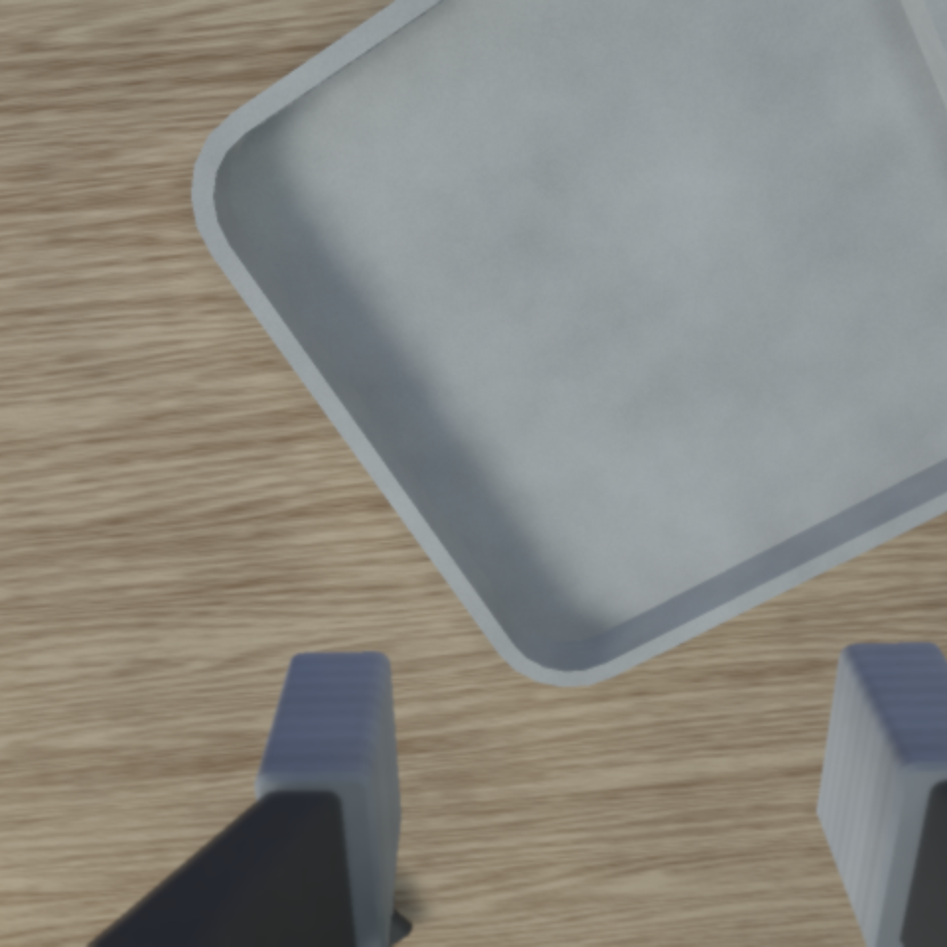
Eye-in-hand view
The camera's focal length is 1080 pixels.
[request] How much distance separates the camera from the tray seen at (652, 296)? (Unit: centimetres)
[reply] 30.4 centimeters
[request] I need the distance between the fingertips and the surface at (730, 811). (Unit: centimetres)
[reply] 30.1 centimeters
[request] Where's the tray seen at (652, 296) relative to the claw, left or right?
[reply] right
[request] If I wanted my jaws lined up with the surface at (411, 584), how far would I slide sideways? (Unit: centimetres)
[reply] 3.9 centimeters left
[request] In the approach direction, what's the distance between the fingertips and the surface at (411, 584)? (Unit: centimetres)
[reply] 21.4 centimeters
